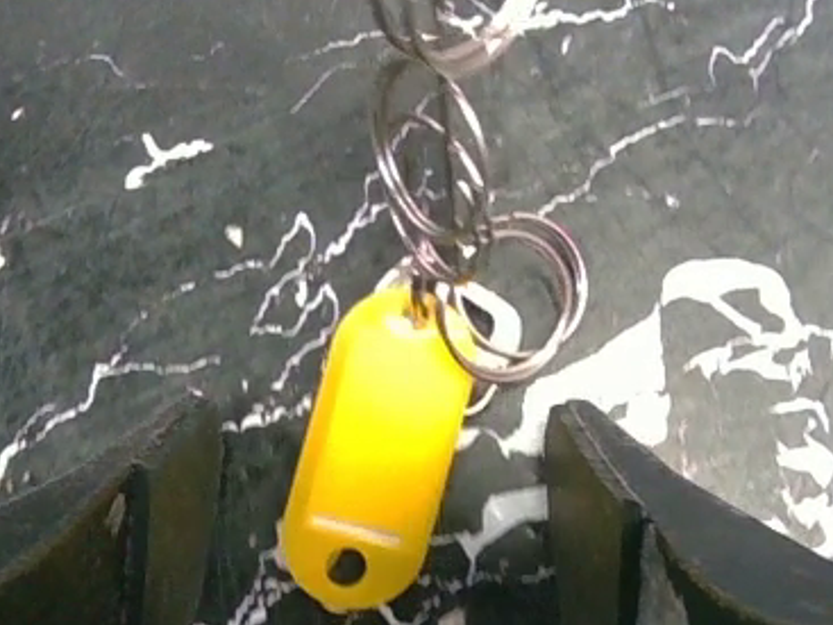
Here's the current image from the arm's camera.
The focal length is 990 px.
### Tell me the width of the yellow key in the real world. I need it in m.
0.021

### Quick question, how long is the yellow key in m?
0.046

### Where along the depth axis is the yellow key, counting from the camera in m?
0.144

